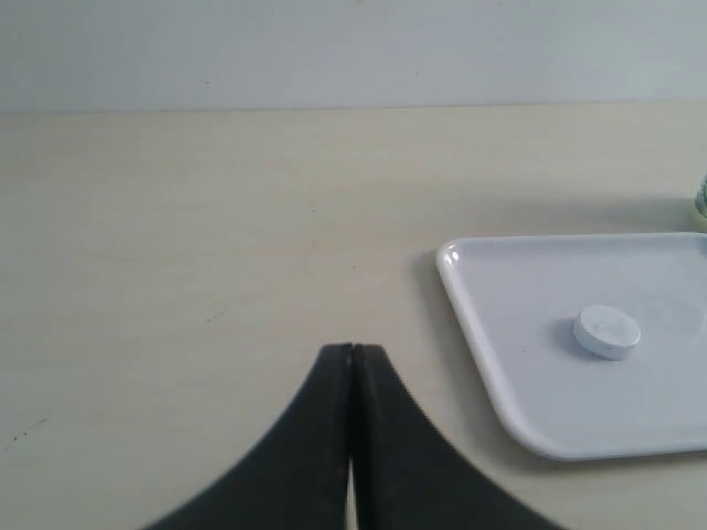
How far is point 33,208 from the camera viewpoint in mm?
466

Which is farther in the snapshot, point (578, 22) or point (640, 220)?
point (578, 22)

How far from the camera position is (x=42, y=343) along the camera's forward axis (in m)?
0.35

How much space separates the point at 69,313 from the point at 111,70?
0.34 m

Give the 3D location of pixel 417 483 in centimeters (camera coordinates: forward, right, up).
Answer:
(6.8, 0.8, -3.0)

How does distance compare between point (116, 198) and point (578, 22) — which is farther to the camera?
point (578, 22)

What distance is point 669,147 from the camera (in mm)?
634

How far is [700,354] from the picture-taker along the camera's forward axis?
0.37m

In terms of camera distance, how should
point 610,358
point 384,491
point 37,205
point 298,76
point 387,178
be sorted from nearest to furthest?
point 384,491 < point 610,358 < point 37,205 < point 387,178 < point 298,76

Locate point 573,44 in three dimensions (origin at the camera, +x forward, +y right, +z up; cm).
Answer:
(68.1, 27.6, 24.3)

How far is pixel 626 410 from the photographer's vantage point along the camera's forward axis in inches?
12.83

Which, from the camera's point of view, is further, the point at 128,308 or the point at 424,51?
the point at 424,51

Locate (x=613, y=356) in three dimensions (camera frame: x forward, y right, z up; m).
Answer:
(0.356, 0.170, -0.075)

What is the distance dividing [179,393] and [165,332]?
0.05m

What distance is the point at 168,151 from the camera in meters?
0.56

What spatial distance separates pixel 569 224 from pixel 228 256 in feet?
0.98

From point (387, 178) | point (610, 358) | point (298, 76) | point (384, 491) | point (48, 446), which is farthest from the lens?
point (298, 76)

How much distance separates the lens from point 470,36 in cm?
65.1

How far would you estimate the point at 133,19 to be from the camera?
0.57m

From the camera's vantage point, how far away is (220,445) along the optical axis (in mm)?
294

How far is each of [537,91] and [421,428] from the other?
2.322ft

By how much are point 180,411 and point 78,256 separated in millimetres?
176

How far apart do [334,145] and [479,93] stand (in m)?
0.23
